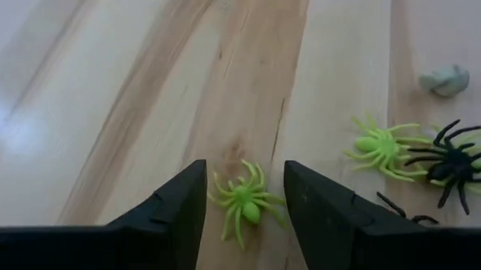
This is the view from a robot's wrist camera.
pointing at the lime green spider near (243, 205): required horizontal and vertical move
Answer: 0.1 cm left, then 1.1 cm down.
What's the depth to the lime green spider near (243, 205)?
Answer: 10.7 cm.
